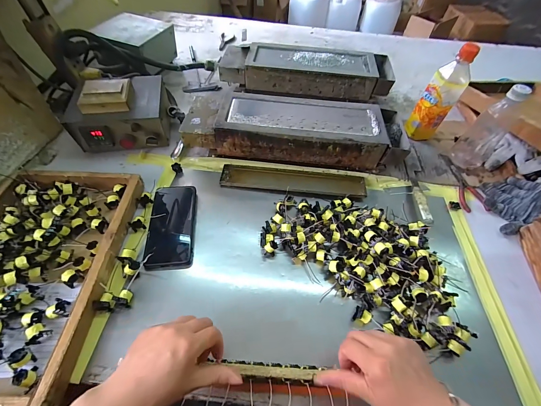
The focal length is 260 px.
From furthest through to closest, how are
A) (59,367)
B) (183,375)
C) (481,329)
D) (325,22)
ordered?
1. (325,22)
2. (481,329)
3. (59,367)
4. (183,375)

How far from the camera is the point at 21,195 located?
46.0 centimetres

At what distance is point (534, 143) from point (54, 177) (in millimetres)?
927

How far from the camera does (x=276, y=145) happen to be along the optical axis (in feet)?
1.722

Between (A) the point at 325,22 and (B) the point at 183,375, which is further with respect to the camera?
(A) the point at 325,22

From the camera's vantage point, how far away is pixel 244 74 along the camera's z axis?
27.00 inches

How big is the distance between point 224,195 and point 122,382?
0.342m

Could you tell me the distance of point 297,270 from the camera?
433 mm

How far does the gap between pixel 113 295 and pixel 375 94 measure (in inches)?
28.72

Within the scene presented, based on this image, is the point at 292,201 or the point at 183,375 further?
the point at 292,201

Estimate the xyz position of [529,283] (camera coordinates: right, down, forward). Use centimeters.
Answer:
(44.0, 13.7, 44.0)

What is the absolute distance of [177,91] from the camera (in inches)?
28.51

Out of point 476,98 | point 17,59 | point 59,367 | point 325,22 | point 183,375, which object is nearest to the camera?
point 183,375

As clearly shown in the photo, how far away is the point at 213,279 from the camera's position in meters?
0.416

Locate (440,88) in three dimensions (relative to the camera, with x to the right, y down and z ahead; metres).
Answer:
(0.358, -0.240, 0.543)

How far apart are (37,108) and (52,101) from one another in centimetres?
13.6

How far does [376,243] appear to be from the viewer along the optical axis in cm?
40.4

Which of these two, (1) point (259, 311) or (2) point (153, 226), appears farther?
(2) point (153, 226)

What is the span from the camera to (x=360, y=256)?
412 millimetres

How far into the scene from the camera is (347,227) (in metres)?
0.443

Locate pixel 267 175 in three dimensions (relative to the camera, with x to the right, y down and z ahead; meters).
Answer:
(-0.006, -0.059, 0.559)

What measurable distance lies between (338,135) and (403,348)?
368 mm

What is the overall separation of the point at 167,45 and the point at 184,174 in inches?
18.77
